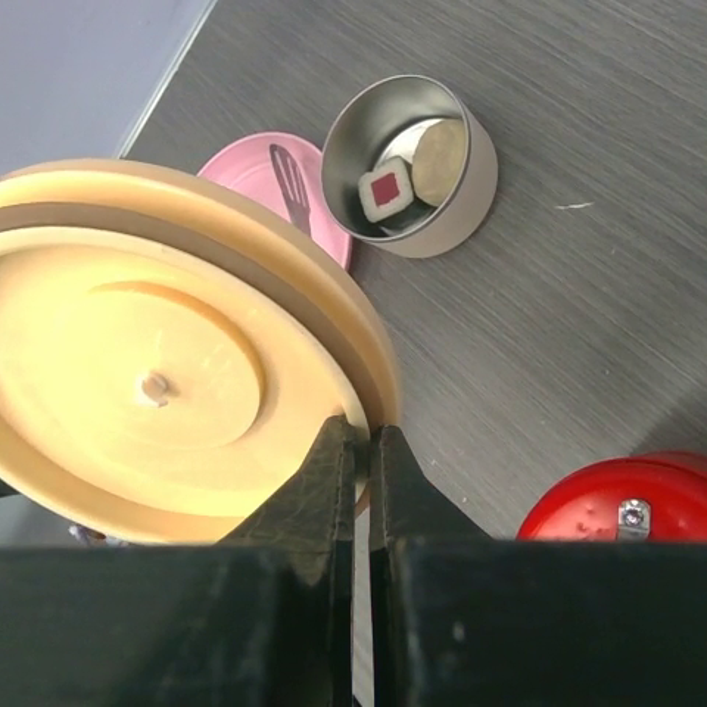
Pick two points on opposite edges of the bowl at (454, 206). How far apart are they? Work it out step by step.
True size: about 12.9 cm
Opposite edges: (346, 107), (472, 233)
Apparent size = sqrt((472 - 346)^2 + (233 - 107)^2) = 178 px
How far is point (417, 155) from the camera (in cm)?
45.3
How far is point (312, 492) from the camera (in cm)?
9.9
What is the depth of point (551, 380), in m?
0.426
